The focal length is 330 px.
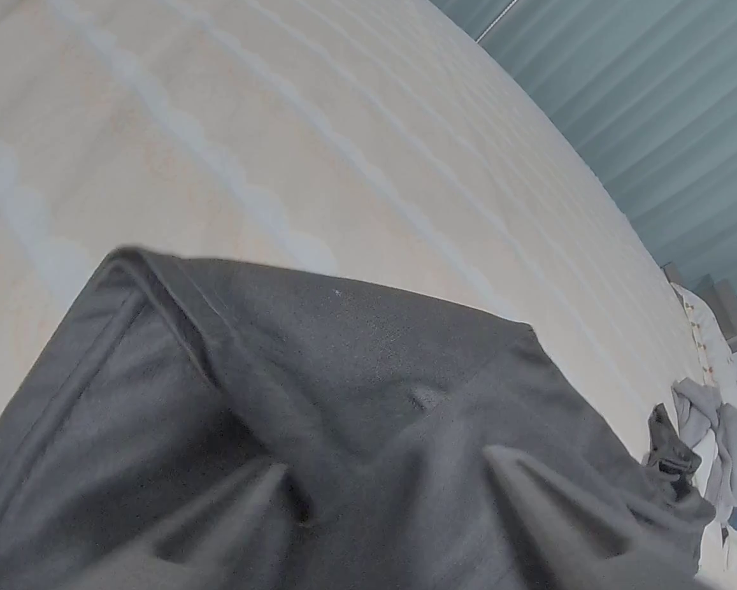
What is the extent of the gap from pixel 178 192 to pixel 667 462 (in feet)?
1.465

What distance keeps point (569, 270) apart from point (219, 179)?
32.7cm

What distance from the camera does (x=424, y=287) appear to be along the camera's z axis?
0.171 m

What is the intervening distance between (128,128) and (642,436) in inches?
18.26

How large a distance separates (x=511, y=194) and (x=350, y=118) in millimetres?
190

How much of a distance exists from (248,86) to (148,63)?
0.059 metres

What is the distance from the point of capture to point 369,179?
191mm

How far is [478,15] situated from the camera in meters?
0.947

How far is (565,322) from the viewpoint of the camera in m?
0.249

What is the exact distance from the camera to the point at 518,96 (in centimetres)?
70.4

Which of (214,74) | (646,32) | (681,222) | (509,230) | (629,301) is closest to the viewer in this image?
(214,74)

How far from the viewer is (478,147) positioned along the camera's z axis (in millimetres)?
326

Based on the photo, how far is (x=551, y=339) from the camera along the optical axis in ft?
0.737

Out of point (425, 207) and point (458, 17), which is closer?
point (425, 207)

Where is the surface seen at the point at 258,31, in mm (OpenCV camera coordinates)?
(-86, -199, 204)

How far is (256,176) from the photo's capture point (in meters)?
0.145

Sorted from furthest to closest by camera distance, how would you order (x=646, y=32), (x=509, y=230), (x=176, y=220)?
(x=646, y=32)
(x=509, y=230)
(x=176, y=220)

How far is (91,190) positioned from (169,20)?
15.5 centimetres

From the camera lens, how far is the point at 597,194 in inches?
27.38

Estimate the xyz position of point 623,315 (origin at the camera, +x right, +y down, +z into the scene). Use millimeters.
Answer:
(339, 29, 368)

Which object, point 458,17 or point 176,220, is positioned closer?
point 176,220

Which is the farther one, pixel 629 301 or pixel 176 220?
pixel 629 301

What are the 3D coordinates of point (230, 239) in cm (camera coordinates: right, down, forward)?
(-5.3, -2.1, 12.2)
